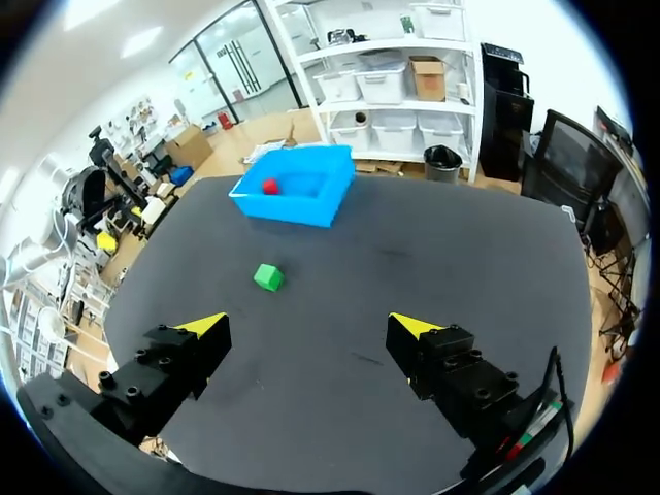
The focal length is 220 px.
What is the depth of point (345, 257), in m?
0.338
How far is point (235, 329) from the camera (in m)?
0.316
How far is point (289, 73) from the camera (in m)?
2.618
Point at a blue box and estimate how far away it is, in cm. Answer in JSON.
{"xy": [315, 175], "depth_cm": 49.3}
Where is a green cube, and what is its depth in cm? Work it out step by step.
Position in the image: (269, 277)
Endpoints: (256, 271), (280, 283)
Size in the image = √((280 − 256)² + (283 − 271)²) = 27 px
Actual size ≈ 4.2 cm
Distance = focal length × actual size ÷ size in the image = 220 × 4.2 ÷ 27 = 34.2 cm
